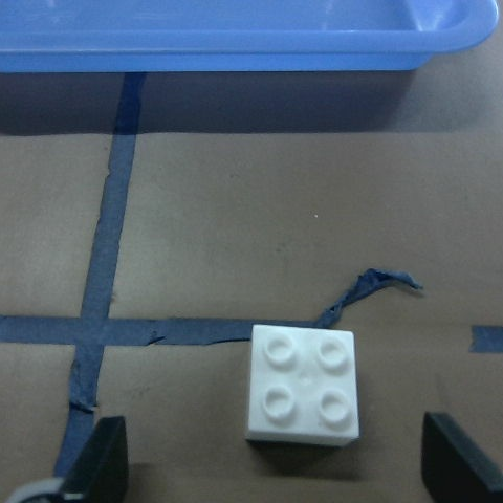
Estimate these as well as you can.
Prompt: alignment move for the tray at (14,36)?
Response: Left by 10.3 centimetres, up by 14.3 centimetres

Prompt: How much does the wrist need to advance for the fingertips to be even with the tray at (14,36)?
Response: 5.0 centimetres

